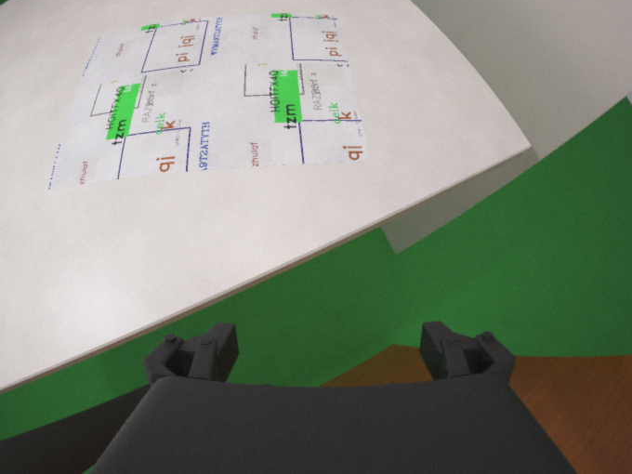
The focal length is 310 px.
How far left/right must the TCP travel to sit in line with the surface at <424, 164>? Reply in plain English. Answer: 0.087 m right, approximately.
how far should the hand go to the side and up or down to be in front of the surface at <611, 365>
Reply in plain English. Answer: Just 0.370 m right and 0.161 m down.
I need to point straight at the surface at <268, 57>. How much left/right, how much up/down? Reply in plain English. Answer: Translate 0.061 m left and 0.188 m up.
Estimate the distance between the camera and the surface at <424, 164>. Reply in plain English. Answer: Maybe 0.272 m.
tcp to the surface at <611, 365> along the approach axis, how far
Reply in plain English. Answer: About 0.111 m.
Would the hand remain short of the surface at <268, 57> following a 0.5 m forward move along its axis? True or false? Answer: false
